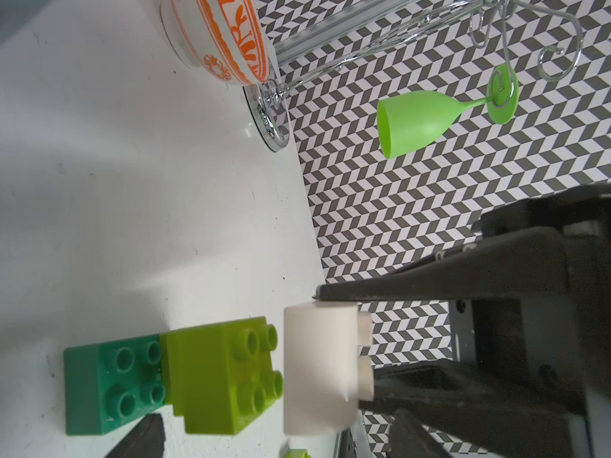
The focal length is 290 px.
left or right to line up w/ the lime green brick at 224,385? Left.
